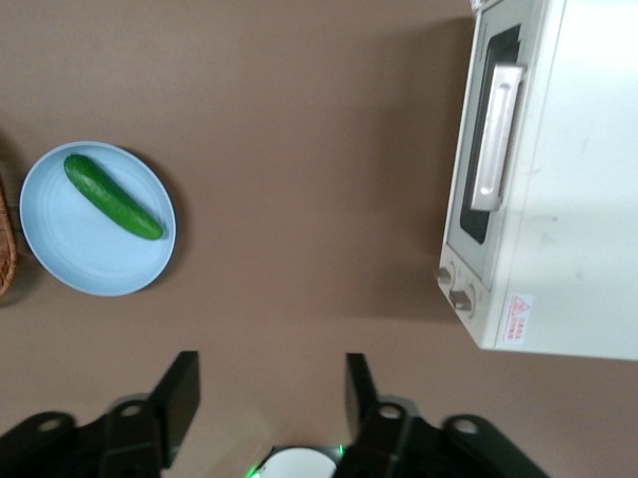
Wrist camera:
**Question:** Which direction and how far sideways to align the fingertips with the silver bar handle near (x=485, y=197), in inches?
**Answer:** 7.2 right

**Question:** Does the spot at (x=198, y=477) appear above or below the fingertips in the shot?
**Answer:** below

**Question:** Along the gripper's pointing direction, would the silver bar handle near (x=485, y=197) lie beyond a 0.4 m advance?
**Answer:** no

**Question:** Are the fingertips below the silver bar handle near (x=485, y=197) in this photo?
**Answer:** yes

